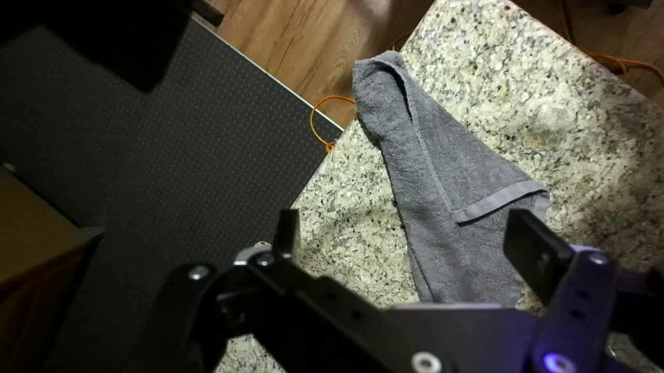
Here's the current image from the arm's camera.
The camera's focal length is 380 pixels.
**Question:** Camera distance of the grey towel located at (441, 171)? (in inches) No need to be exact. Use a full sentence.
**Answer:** From the lens, the grey towel located at (441, 171) is about 21 in away.

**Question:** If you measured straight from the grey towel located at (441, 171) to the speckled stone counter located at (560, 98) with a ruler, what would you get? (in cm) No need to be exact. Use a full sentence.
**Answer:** The distance from the grey towel located at (441, 171) to the speckled stone counter located at (560, 98) is 18 cm.

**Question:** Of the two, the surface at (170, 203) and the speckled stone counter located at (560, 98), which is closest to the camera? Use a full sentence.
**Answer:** Checking the surface at (170, 203) against the speckled stone counter located at (560, 98), the one with less depth is the speckled stone counter located at (560, 98).

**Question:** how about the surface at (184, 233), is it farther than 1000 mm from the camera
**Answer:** yes

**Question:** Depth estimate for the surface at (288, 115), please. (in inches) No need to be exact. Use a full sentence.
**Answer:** The camera sees the surface at (288, 115) at a depth of 60 in.

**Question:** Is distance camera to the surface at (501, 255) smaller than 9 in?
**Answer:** no

